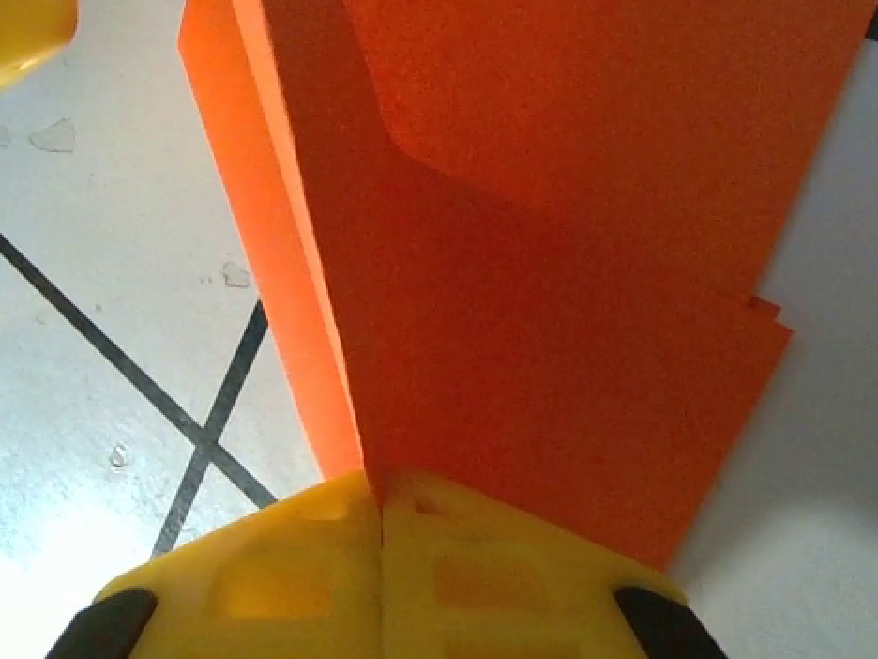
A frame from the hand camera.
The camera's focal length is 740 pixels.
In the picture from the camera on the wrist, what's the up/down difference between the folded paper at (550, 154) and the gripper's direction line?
40mm up.

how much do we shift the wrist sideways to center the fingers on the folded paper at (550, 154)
22mm right.

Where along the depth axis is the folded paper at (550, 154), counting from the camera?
About 94mm.

